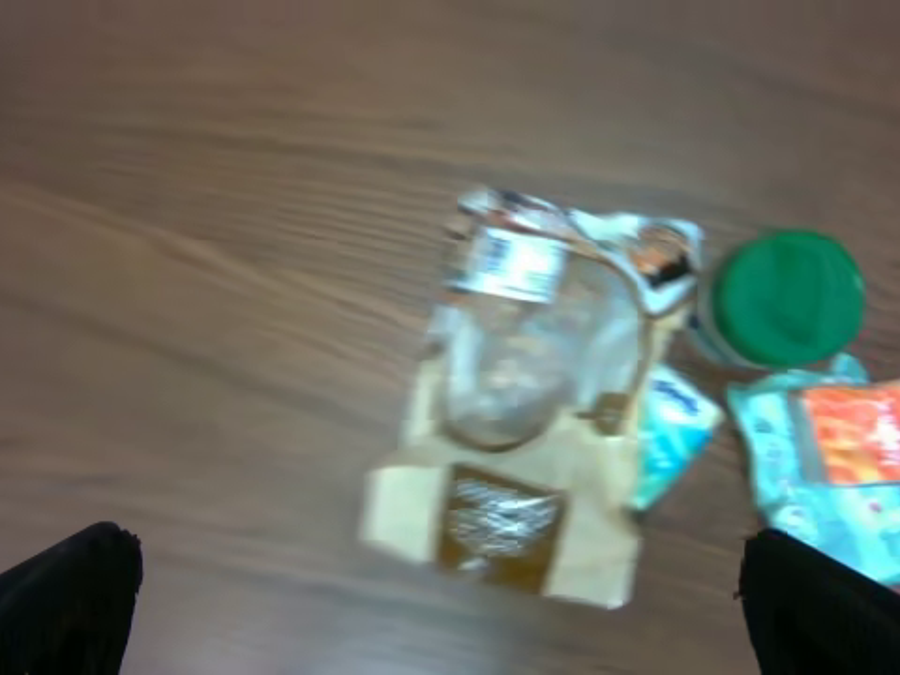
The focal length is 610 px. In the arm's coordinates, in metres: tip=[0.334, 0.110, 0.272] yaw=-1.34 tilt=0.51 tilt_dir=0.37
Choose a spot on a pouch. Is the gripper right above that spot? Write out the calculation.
Pouch: pixel (512, 441)
Spot straight below the gripper: (489, 429)
Error right in the picture ≈ 0.013 m
Error up in the picture ≈ -0.006 m
Picture right, in the arm's axes = (cos(yaw), sin(yaw)) = (cos(-1.34), sin(-1.34)) = (0.229, -0.973)
Picture up, in the arm's axes = (-sin(yaw), cos(yaw)) = (0.973, 0.229)
Move = error right * picture right + error up * picture up = 0.013 * (0.229, -0.973) + (-0.006) * (0.973, 0.229) = (-0.003, -0.014) m
Goal = tip + move = (0.334, 0.110) + (-0.003, -0.014) = (0.331, 0.096) m
Length of the move = sqrt((-0.003)^2 + (-0.014)^2) = 0.014 m
Lined up (within 0.02 m)? 0.014 < 0.02, so yes
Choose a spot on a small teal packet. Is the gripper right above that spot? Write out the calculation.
Small teal packet: pixel (666, 435)
Spot straight below the gripper: (489, 429)
Error right in the picture ≈ 0.098 m
Error up in the picture ≈ -0.002 m
Picture right, in the arm's axes = (cos(yaw), sin(yaw)) = (cos(-1.34), sin(-1.34)) = (0.229, -0.973)
Picture up, in the arm's axes = (-sin(yaw), cos(yaw)) = (0.973, 0.229)
Move = error right * picture right + error up * picture up = 0.098 * (0.229, -0.973) + (-0.002) * (0.973, 0.229) = (0.020, -0.096) m
Goal = tip + move = (0.334, 0.110) + (0.020, -0.096) = (0.354, 0.014) m
Length of the move = sqrt(0.020^2 + (-0.096)^2) = 0.098 m
Lined up (within 0.02 m)? 0.098 >= 0.02, so no
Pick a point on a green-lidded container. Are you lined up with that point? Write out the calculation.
Green-lidded container: pixel (788, 297)
Spot straight below the gripper: (489, 429)
Error right in the picture ≈ 0.140 m
Error up in the picture ≈ 0.068 m
Picture right, in the arm's axes = (cos(yaw), sin(yaw)) = (cos(-1.34), sin(-1.34)) = (0.229, -0.973)
Picture up, in the arm's axes = (-sin(yaw), cos(yaw)) = (0.973, 0.229)
Move = error right * picture right + error up * picture up = 0.140 * (0.229, -0.973) + 0.068 * (0.973, 0.229) = (0.098, -0.121) m
Goal = tip + move = (0.334, 0.110) + (0.098, -0.121) = (0.432, -0.011) m
Length of the move = sqrt(0.098^2 + (-0.121)^2) = 0.156 m
Lined up (within 0.02 m)? 0.156 >= 0.02, so no
